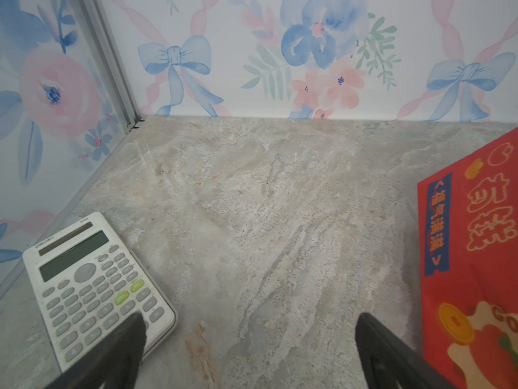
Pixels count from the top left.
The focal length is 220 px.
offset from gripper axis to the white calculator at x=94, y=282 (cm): left: 14.3, down: 6.7
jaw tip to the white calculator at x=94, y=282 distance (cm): 18.1
